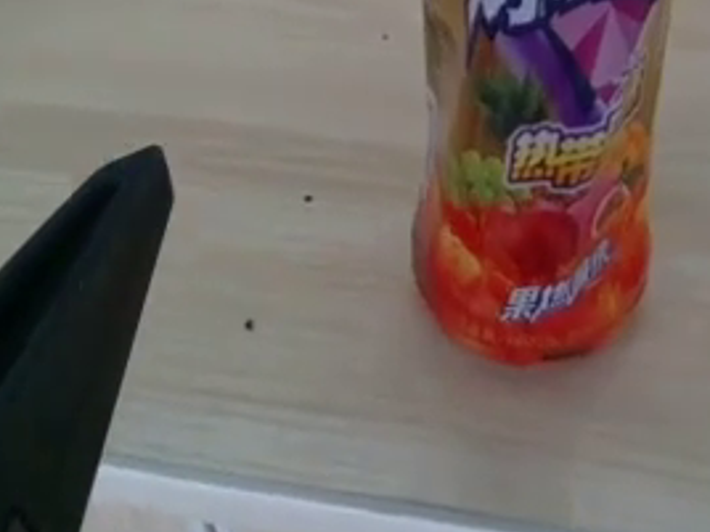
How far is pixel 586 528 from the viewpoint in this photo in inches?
8.21

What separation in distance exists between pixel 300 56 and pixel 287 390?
167mm

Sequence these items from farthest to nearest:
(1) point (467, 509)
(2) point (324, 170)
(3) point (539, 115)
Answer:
(2) point (324, 170) > (1) point (467, 509) > (3) point (539, 115)

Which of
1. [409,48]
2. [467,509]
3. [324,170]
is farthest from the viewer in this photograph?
[409,48]

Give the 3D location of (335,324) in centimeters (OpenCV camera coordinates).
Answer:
(-0.5, 1.7, 25.9)

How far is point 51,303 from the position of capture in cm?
9.4

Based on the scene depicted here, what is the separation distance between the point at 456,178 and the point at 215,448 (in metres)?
0.098

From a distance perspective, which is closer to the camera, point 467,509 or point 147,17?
point 467,509

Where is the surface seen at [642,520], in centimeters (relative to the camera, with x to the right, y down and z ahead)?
(7.0, 6.2, 20.8)

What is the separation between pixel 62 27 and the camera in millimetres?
390

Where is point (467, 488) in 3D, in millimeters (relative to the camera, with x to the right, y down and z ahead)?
(28, 55, 219)

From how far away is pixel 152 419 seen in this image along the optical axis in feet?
0.796

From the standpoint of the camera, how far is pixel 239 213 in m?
0.296

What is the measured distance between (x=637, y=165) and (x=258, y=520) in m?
0.131

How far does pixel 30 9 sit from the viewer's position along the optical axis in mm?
407

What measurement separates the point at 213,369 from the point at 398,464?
6.1cm

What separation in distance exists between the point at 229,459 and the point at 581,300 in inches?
3.89

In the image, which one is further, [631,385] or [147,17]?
[147,17]

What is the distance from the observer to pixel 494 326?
0.222 metres

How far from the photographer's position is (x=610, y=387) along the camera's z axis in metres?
0.234

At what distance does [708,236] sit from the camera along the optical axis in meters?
0.269

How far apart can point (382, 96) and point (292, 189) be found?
0.198 feet

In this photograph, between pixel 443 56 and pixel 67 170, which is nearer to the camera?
pixel 443 56
